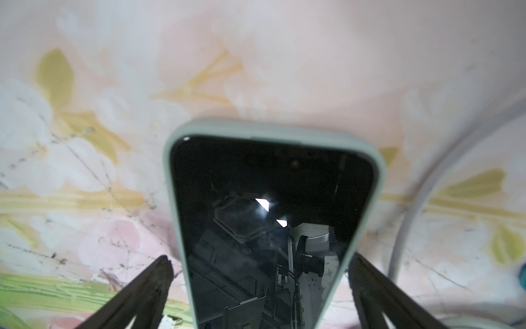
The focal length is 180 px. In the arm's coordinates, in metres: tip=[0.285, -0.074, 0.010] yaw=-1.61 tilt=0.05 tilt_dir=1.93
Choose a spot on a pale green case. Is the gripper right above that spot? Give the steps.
Pale green case: pixel (203, 127)
Where the gripper would land: (259, 264)
Error right in the image ≈ -0.020 m
Error up in the image ≈ 0.069 m
Image right, in the arm's axes = (cos(yaw), sin(yaw)) = (cos(-1.61), sin(-1.61)) = (-0.039, -0.999)
Image up, in the arm's axes = (-sin(yaw), cos(yaw)) = (0.999, -0.039)
Move = error right × image right + error up × image up = -0.020 × (-0.039, -0.999) + 0.069 × (0.999, -0.039) = (0.070, 0.017) m
Target = tip + move = (0.285, -0.074) + (0.070, 0.017) = (0.355, -0.057) m
Length of the move = √(0.070² + 0.017²) = 0.072 m
Lined up (within 0.02 m)? 0.072 ≥ 0.02, so no
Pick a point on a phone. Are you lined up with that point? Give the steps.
Phone: pixel (274, 191)
Where the gripper would land: (259, 264)
Error right in the image ≈ 0.005 m
Error up in the image ≈ 0.045 m
Image right, in the arm's axes = (cos(yaw), sin(yaw)) = (cos(-1.61), sin(-1.61)) = (-0.039, -0.999)
Image up, in the arm's axes = (-sin(yaw), cos(yaw)) = (0.999, -0.039)
Move = error right × image right + error up × image up = 0.005 × (-0.039, -0.999) + 0.045 × (0.999, -0.039) = (0.045, -0.007) m
Target = tip + move = (0.285, -0.074) + (0.045, -0.007) = (0.330, -0.081) m
Length of the move = √(0.045² + (-0.007)²) = 0.046 m
Lined up (within 0.02 m)? 0.046 ≥ 0.02, so no
